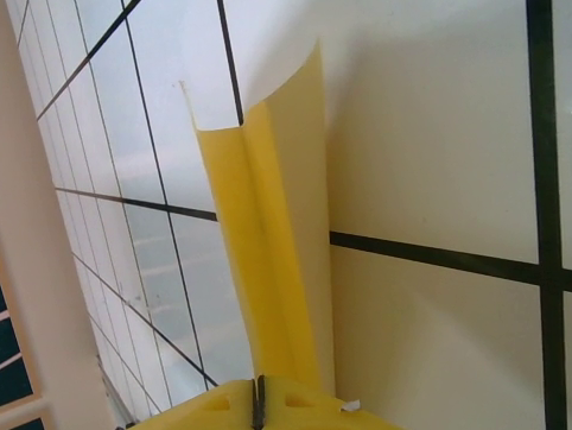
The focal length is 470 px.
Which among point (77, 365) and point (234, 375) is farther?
point (77, 365)

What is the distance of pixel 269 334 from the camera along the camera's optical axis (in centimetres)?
12.3

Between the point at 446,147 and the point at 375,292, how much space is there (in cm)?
4.5

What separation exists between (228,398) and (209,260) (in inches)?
5.52

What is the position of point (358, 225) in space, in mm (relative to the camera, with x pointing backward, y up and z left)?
(-122, -3, -19)

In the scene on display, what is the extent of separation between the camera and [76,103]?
0.39m

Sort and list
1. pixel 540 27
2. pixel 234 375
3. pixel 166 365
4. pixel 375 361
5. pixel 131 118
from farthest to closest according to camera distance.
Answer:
pixel 166 365 → pixel 131 118 → pixel 234 375 → pixel 375 361 → pixel 540 27

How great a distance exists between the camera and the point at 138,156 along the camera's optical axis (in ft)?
0.89

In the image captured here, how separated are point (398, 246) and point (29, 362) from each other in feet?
2.52

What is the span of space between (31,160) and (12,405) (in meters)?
0.39

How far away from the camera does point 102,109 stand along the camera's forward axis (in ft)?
1.04

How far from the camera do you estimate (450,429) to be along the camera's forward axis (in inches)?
4.42

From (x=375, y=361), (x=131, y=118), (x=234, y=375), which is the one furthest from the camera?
(x=131, y=118)

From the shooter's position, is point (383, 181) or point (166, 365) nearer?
point (383, 181)

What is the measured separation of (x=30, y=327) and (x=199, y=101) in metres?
0.67

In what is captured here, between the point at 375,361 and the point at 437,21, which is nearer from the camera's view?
the point at 437,21

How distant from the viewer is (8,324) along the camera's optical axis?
684 mm

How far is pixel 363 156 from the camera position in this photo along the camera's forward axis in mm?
115

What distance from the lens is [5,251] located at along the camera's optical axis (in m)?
0.67

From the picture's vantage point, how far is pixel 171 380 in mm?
343

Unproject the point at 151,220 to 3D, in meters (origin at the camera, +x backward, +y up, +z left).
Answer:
(-0.283, -0.003, 0.083)

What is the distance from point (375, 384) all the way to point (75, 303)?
70.8 cm

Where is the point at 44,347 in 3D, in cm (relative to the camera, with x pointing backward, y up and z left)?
(-71.4, -21.3, 38.8)
